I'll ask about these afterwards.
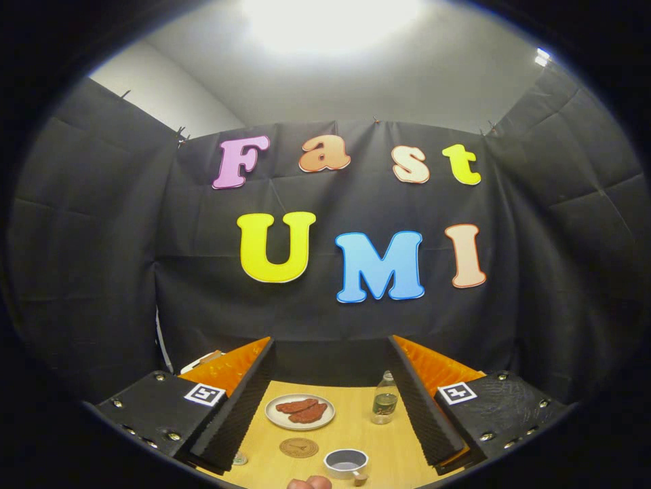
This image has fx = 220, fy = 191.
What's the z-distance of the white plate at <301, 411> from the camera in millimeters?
462 mm.

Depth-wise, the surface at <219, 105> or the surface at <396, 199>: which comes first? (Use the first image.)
The surface at <396, 199>.

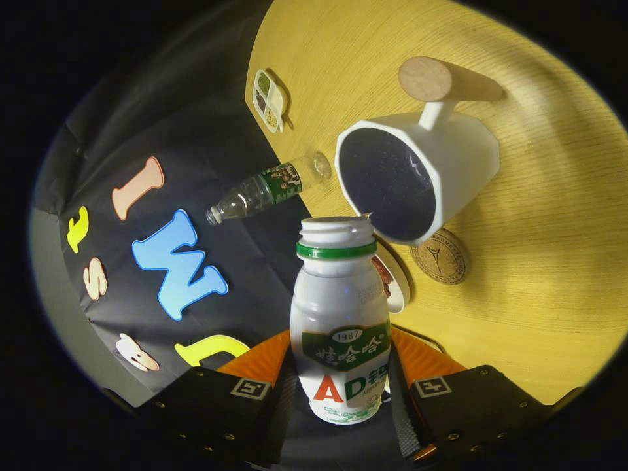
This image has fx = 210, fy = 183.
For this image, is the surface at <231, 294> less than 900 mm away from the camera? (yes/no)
Yes.

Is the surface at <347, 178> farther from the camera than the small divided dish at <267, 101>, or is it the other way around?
The small divided dish at <267, 101>.

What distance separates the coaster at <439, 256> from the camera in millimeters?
227 mm.

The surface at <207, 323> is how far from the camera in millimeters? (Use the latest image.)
604 mm.

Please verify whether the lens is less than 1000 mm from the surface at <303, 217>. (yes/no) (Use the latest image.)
Yes.

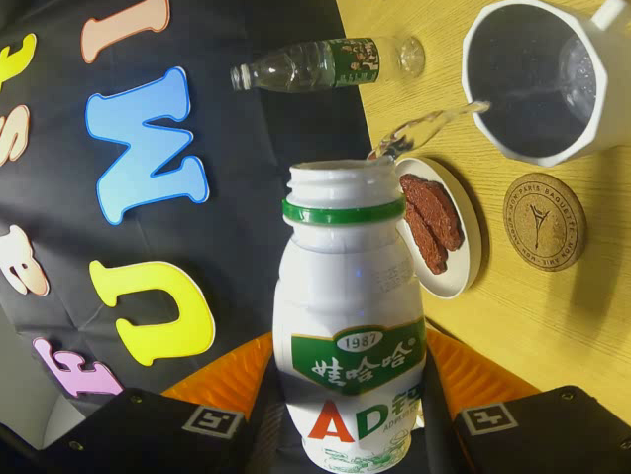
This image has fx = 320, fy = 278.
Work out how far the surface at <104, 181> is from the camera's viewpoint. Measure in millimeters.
643 mm.

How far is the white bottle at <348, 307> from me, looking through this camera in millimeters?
95 mm.

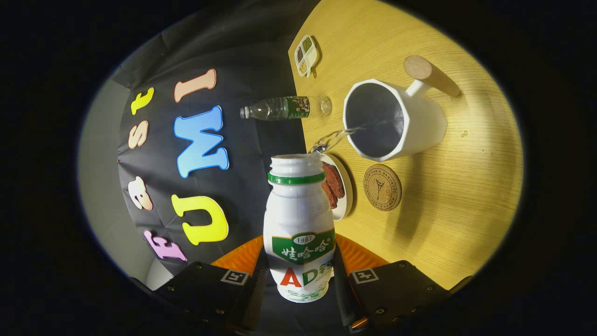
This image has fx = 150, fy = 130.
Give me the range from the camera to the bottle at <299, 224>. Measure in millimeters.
92 mm.

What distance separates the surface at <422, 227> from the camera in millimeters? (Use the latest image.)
165 mm.

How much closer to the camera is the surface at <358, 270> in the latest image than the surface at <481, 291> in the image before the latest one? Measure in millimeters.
296 mm.

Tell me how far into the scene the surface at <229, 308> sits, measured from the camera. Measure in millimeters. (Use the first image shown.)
793 mm.

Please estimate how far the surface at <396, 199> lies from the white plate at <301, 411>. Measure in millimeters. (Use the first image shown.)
923 mm.

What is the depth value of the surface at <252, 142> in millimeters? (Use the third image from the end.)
696 mm.

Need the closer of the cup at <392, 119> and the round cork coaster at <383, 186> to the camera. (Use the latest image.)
The cup.

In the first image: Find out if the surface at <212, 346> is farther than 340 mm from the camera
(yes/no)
Yes.

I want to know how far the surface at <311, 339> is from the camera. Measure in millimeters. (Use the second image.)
93 mm.

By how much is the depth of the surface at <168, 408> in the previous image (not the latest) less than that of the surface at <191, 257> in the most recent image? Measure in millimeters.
520 mm.

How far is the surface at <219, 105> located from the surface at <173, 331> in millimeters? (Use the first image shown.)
2269 mm.

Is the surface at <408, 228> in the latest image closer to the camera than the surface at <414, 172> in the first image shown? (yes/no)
Yes.

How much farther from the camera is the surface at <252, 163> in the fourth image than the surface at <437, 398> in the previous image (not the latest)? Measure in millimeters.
557 mm.

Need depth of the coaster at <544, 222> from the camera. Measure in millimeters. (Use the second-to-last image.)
218 mm.

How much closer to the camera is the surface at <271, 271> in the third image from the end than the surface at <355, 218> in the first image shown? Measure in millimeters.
185 mm.

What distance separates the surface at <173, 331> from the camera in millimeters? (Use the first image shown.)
781 mm.

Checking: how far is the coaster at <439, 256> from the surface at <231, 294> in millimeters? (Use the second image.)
610 mm.

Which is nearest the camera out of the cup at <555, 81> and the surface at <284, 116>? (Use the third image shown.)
The cup at <555, 81>.

